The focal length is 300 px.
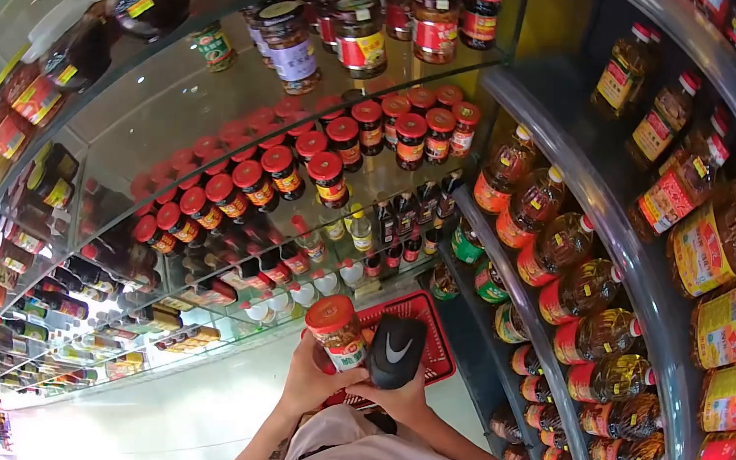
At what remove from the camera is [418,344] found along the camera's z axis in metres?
0.374

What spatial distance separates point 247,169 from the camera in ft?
1.894

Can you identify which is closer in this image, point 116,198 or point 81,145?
point 81,145

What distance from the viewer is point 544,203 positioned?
0.527 meters

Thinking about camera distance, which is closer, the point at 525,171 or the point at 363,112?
the point at 525,171

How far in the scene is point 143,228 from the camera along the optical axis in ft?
1.758

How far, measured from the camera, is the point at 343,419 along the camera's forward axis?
1.693ft

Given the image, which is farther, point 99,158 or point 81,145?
point 99,158

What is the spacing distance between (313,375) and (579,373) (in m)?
0.611

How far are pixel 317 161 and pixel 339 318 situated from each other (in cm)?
32.3

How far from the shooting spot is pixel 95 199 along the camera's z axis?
1.602 feet

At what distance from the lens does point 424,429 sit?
1.230 ft

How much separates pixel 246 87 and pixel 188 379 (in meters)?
1.821

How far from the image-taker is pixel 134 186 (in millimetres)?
597

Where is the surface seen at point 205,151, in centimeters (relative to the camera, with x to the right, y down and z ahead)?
(-37.7, -18.8, 61.9)

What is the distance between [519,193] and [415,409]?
1.568ft

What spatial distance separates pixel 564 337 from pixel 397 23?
2.364ft

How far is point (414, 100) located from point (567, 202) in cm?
39.6

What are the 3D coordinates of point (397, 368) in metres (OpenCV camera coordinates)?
(0.041, 0.177, 0.360)

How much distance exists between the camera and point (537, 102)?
40.2 centimetres

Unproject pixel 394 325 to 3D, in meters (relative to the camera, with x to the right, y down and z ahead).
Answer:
(0.037, 0.126, 0.388)
